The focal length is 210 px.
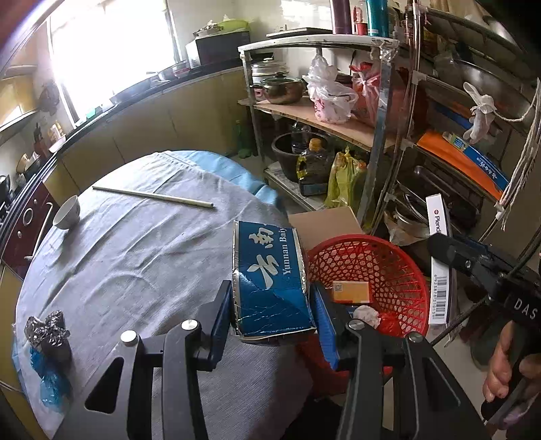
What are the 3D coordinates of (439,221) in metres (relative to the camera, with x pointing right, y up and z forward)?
(0.132, 0.009, 0.122)

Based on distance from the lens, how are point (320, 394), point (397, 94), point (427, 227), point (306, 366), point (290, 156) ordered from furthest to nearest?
point (290, 156), point (427, 227), point (397, 94), point (320, 394), point (306, 366)

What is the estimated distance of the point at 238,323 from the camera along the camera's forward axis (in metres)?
0.095

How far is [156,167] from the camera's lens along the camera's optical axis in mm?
498

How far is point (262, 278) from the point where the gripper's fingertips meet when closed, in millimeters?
26

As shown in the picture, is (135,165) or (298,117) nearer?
(135,165)

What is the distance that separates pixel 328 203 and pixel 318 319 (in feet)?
2.624

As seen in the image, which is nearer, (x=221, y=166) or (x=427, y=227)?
(x=221, y=166)

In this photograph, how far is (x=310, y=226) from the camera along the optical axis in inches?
20.77

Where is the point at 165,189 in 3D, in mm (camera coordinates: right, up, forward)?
(-234, 97, 416)

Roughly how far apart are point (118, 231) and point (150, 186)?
14.2cm

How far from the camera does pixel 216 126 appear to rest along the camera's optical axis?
136.5cm

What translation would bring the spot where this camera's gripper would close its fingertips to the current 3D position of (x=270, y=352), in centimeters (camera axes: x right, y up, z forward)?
(0.0, -9.5, 6.7)

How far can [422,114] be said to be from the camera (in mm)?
475

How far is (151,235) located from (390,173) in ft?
1.990

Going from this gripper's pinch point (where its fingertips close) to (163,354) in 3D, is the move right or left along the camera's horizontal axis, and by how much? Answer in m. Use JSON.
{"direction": "left", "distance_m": 0.039}

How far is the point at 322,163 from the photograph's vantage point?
791mm

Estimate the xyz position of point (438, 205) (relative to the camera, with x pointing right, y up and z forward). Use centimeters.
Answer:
(13.4, 2.1, 12.5)

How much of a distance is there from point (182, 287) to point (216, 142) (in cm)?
144.6

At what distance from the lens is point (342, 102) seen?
1.591ft

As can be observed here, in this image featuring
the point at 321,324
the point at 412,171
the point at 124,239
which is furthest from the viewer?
the point at 412,171

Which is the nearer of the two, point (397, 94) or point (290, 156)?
point (397, 94)

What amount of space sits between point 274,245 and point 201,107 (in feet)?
4.840

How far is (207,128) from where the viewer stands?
1.336 meters

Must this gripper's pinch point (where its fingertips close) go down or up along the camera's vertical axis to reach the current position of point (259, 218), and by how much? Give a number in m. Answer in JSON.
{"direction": "up", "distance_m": 0.056}

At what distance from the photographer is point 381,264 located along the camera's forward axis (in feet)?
1.155

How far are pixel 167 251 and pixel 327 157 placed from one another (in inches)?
27.40
